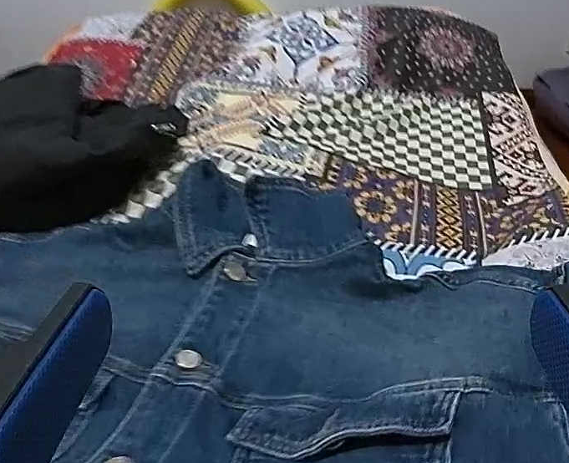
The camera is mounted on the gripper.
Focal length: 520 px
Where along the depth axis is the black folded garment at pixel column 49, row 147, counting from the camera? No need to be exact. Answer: 47 centimeters
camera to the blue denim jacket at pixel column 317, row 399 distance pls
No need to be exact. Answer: 31 centimeters
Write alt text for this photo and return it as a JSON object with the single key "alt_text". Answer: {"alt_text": "Open gripper jaws above a blue denim jacket laid on a patchwork-patterned cover, with a black fabric item beside it."}
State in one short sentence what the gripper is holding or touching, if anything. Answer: The gripper's jaws are open and don't appear to be holding anything.
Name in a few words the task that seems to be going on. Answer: Handling or folding clothes
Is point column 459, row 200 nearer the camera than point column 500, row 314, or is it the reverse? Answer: point column 500, row 314
